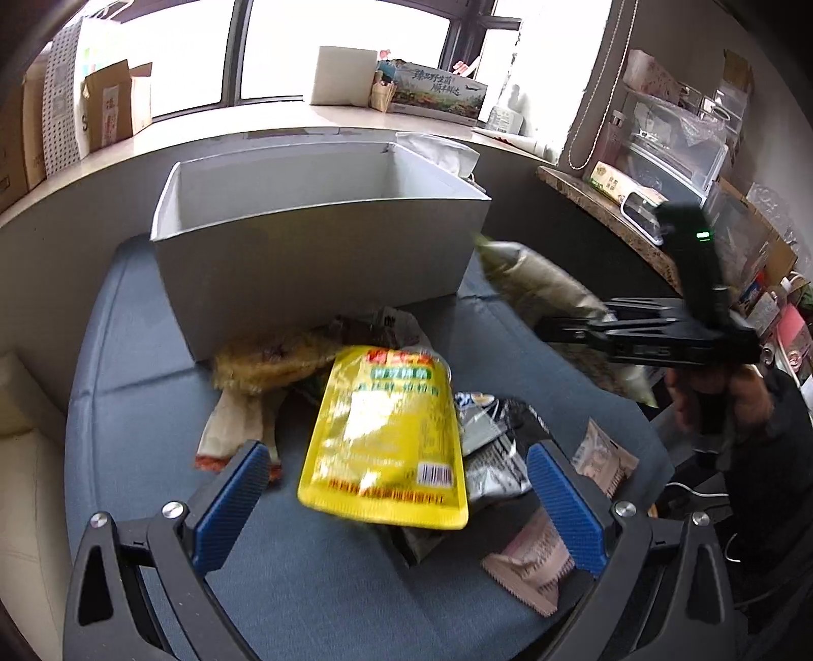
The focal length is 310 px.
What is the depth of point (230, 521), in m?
0.07
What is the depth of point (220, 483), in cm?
7.6
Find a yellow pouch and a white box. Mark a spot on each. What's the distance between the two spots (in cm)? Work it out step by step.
Yellow pouch: pixel (385, 457), depth ≈ 16.0 cm
White box: pixel (267, 239), depth ≈ 18.6 cm
Offset across the image ≈ 15.5 cm
Depth offset = 18.6 − 16.0 = 2.6 cm
Total distance = √(offset across the image² + depth offset²) = √(15.5² + 2.6²) = 15.7 cm
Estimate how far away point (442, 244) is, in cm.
28.1
